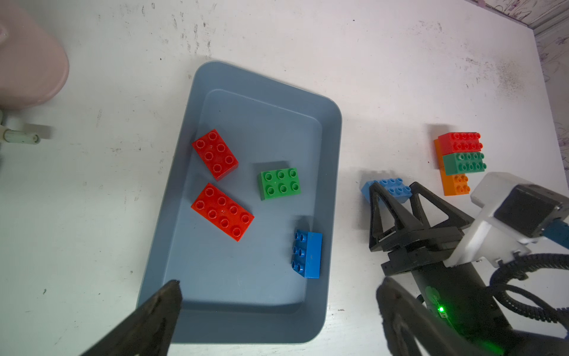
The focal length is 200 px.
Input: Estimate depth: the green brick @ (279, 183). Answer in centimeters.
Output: 24.6
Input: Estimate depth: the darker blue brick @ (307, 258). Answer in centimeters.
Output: 23.0
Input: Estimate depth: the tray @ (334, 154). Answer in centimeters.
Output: 27.1
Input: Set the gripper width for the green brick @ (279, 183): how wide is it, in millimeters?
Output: 31
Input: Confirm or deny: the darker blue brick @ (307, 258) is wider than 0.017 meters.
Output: yes
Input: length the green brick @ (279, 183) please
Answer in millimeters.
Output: 50
